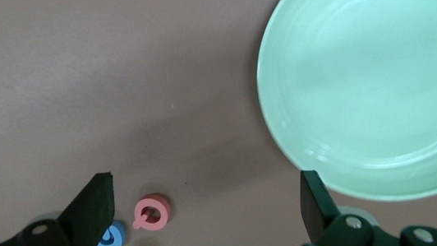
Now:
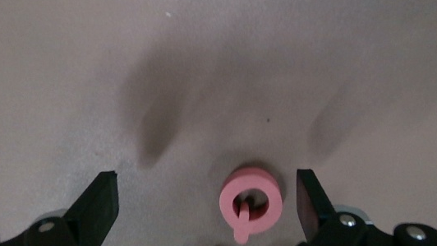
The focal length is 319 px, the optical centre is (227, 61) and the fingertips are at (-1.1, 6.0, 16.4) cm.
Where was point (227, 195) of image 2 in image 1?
[142, 203]
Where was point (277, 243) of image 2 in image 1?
[151, 238]
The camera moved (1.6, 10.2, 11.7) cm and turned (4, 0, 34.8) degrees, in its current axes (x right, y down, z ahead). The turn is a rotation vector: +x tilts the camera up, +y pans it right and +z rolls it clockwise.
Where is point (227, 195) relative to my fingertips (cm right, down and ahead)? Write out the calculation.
Match in image 1: (142, 203)
Lens distortion: small
Without the rotation = (142, 203) rotated by (-4, 0, -34.8) degrees = (245, 254)
Parallax in y = 254 - 195 = 59 px
Pixels from centre = 254 - 61 = 193 px
Depth = (focal length · move down - pixels from centre · move ahead) / parallax = (319 · 10.2 - 193 · 11.7) / 59 = (3253.8 - 2258.1) / 59 = 995.7 / 59 = 16.9 cm
Right of the camera = (x - centre x) · depth / focal length = (227 - 227) · 16.9 / 319 = 0.0 cm
Down from the camera = (y - centre y) · depth / focal length = (195 - 61) · 16.9 / 319 = 7.1 cm
Offset = (right, down, depth) - fingertips = (0.0, 7.1, 16.9) - (-1.1, 6.0, 16.4) = (1.1, 1.1, 0.5) cm
If I closed now, would that point be between the fingertips? maybe
